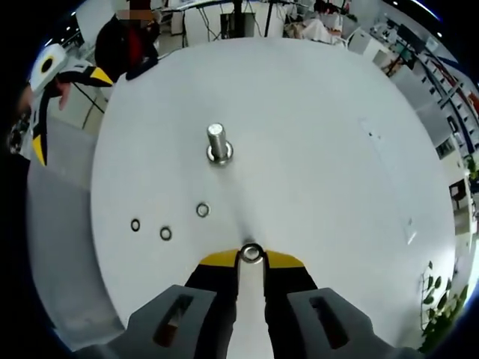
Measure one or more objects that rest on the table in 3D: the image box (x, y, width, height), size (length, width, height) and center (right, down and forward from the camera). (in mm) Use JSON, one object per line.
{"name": "silver metal bolt", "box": [207, 123, 26, 42], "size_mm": [31, 25, 67], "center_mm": [-25, -38, 190]}

